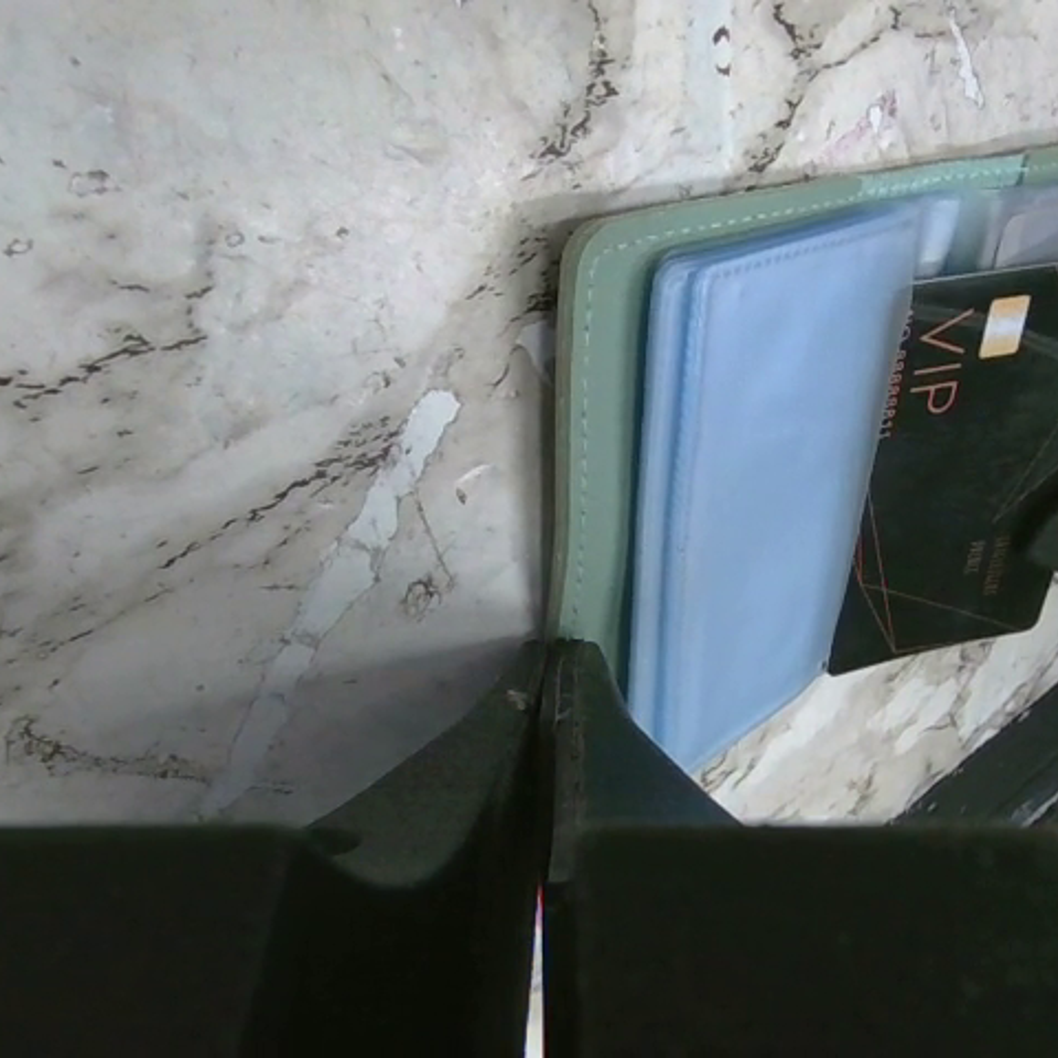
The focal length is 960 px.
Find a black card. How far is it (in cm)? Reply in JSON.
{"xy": [1006, 340], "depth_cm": 17.3}
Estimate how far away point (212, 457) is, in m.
0.105
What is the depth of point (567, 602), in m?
0.143
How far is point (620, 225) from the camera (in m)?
0.121
